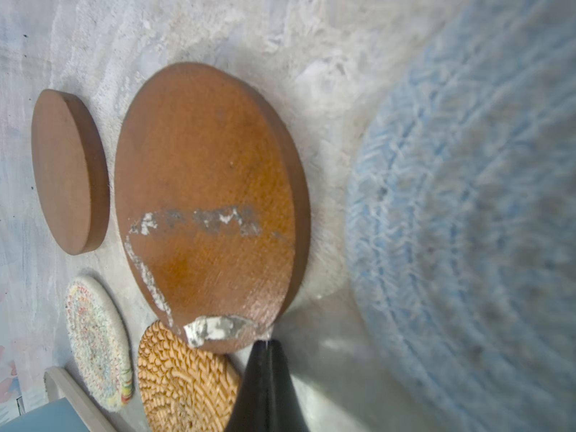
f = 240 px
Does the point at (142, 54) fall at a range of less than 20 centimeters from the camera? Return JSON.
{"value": true}
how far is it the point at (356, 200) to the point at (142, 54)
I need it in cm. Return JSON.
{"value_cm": 12.0}
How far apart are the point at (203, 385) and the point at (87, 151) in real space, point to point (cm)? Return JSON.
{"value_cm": 14.1}
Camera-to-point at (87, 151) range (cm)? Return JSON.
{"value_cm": 13.5}
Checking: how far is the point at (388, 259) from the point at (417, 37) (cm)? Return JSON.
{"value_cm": 5.1}
